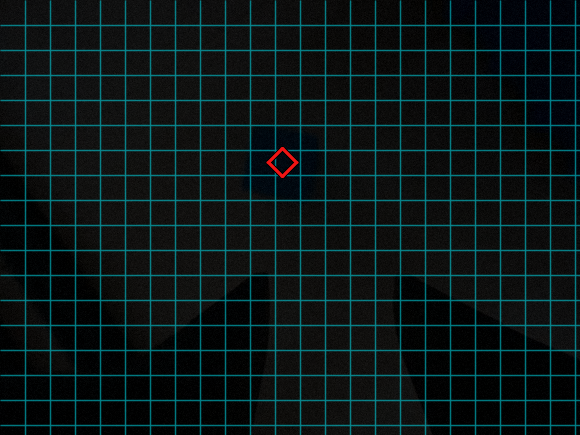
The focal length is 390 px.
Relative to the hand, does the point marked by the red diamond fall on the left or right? left
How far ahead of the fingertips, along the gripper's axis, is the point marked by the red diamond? about 2.5 in
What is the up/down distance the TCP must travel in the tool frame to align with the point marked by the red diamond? 0.9 in up
